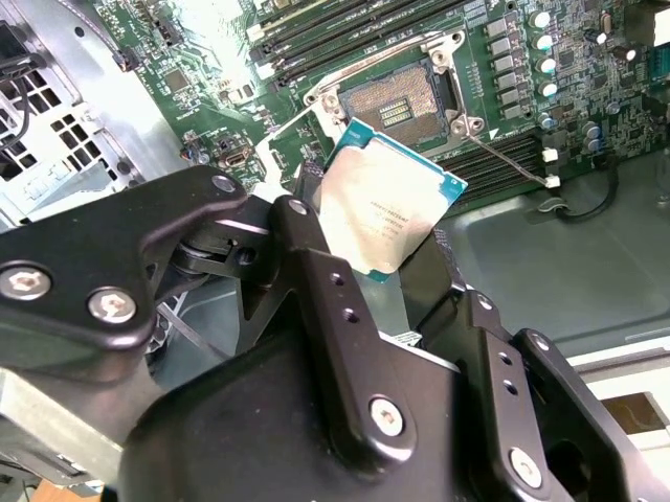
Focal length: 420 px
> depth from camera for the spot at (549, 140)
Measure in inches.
~10.1 inches
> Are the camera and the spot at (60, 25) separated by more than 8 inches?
Yes
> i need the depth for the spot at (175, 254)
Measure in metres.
~0.100 metres
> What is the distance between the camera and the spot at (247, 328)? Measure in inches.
~4.1 inches
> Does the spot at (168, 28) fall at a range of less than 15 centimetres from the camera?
No
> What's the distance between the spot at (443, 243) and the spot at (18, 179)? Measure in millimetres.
~235 millimetres
